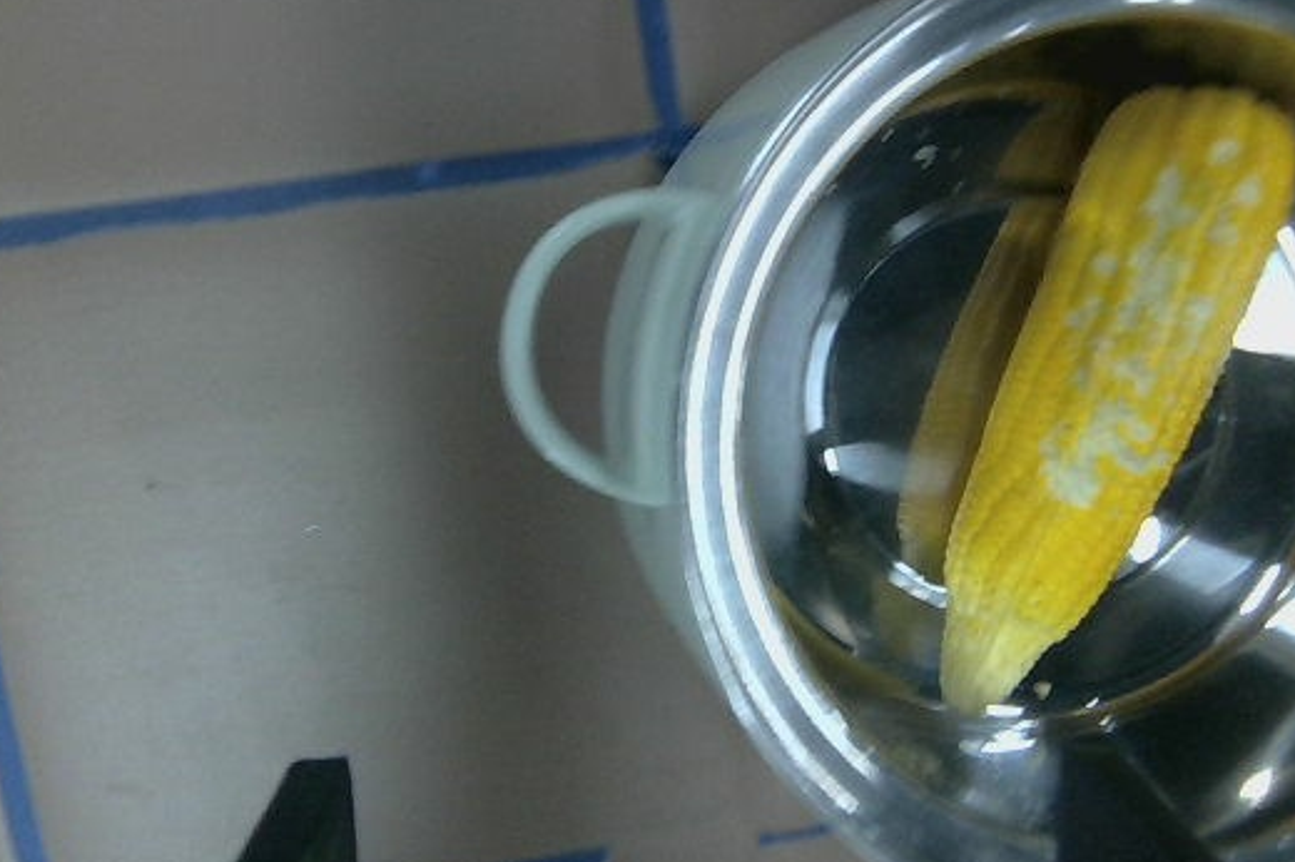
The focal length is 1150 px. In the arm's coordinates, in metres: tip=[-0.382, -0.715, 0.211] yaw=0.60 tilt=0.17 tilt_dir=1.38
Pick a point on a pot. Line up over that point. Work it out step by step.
Pot: at (1283, 621)
Going straight down, the gripper lands at: (571, 541)
Error right in the picture: about 0.203 m
Error up in the picture: about -0.020 m
Picture right, in the arm's axes = (cos(yaw), sin(yaw)) = (cos(0.60), sin(0.60)) = (0.825, 0.565)
Picture up, in the arm's axes = (-sin(yaw), cos(yaw)) = (-0.565, 0.825)
Move = error right * picture right + error up * picture up = 0.203 * (0.825, 0.565) + (-0.020) * (-0.565, 0.825) = (0.179, 0.098) m
Target = tip + move = (-0.382, -0.715) + (0.179, 0.098) = (-0.203, -0.617) m
Length of the move = sqrt(0.179^2 + 0.098^2) = 0.204 m
Lined up before moving (within 0.02 m)? 0.204 >= 0.02, so no
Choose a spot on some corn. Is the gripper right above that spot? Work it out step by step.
Corn: at (1179, 210)
Going straight down, the gripper lands at: (571, 541)
Error right in the picture: about 0.146 m
Error up in the picture: about 0.094 m
Picture right, in the arm's axes = (cos(yaw), sin(yaw)) = (cos(0.60), sin(0.60)) = (0.825, 0.565)
Picture up, in the arm's axes = (-sin(yaw), cos(yaw)) = (-0.565, 0.825)
Move = error right * picture right + error up * picture up = 0.146 * (0.825, 0.565) + 0.094 * (-0.565, 0.825) = (0.067, 0.160) m
Target = tip + move = (-0.382, -0.715) + (0.067, 0.160) = (-0.315, -0.555) m
Length of the move = sqrt(0.067^2 + 0.160^2) = 0.173 m
Lined up (within 0.02 m)? 0.173 >= 0.02, so no
